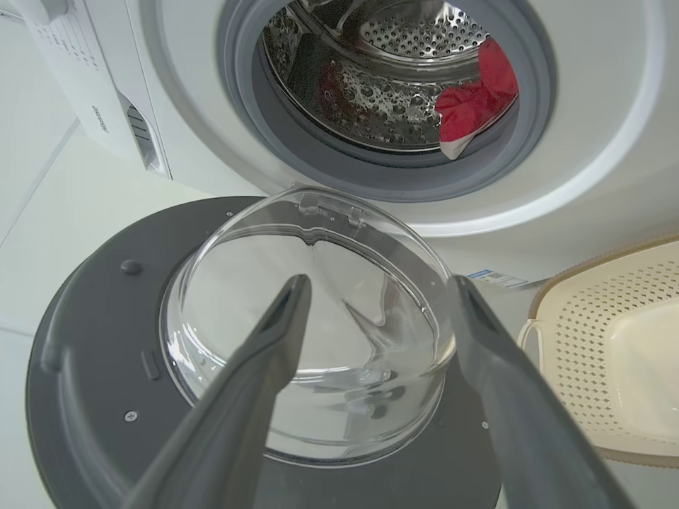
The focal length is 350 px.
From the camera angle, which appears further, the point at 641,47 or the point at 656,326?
the point at 656,326

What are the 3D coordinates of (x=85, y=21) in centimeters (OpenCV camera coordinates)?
(-23.7, -21.8, 32.6)

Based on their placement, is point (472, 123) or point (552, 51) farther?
point (472, 123)

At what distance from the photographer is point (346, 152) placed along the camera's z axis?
1.593 feet

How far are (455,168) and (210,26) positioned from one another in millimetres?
307

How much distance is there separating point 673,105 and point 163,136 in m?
0.520

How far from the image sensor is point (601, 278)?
413 mm

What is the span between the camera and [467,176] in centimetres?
41.3

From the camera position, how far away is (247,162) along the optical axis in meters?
0.468

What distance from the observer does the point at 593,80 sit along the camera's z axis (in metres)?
0.252

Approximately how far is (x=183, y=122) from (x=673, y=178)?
1.684 feet

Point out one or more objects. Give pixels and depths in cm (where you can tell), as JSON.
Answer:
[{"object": "door", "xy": [90, 353]}, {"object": "red fabric", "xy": [477, 99], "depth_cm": 39.7}, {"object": "basket", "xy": [656, 240], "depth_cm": 33.8}]

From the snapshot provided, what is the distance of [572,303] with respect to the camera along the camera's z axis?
0.456 meters

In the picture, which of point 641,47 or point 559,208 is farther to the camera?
point 559,208

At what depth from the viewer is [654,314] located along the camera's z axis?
42.2 centimetres

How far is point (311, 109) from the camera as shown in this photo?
1.551ft

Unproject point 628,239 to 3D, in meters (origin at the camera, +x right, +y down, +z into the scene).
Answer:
(0.370, -0.019, 0.410)

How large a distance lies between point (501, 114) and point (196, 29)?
32.5cm
